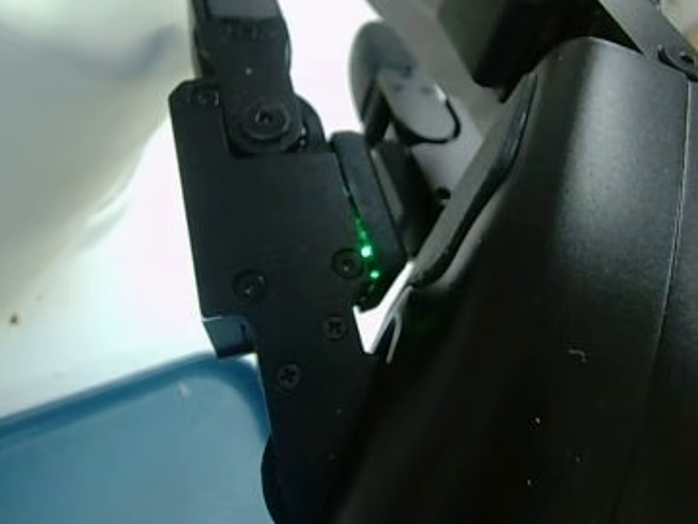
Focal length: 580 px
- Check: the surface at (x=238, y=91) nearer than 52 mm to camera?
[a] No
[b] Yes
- a
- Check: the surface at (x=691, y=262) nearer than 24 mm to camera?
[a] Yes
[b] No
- b
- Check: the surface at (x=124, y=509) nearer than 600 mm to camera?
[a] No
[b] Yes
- b
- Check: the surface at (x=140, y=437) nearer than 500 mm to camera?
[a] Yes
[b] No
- a
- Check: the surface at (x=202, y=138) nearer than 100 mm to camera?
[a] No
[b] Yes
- b
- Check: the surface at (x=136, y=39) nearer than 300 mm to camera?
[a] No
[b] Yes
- b
